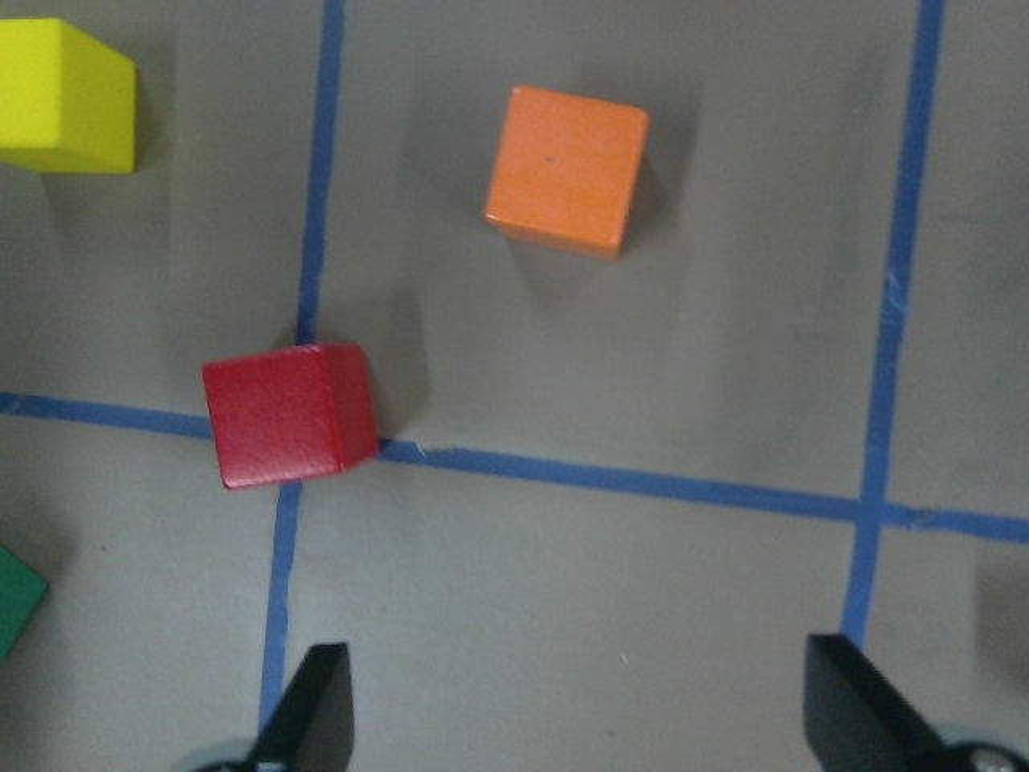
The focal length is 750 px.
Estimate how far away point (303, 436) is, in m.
0.280
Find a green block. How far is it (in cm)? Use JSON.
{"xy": [23, 587], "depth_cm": 33.9}
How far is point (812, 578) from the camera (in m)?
0.308
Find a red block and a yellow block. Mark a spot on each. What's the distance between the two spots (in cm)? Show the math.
Red block: at (291, 409), depth ≈ 27.9 cm
Yellow block: at (66, 84), depth ≈ 28.6 cm
Offset across the image ≈ 15.3 cm
Depth offset = 28.6 − 27.9 = 0.7 cm
Distance = √(offset across the image² + depth offset²) = √(15.3² + 0.7²) = 15.3 cm
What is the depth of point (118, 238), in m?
0.335
